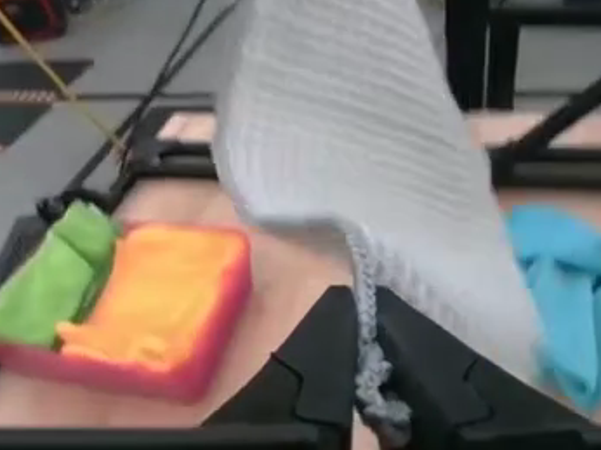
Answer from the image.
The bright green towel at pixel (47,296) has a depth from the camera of 585 mm.
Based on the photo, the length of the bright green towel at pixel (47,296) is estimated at 166 mm.
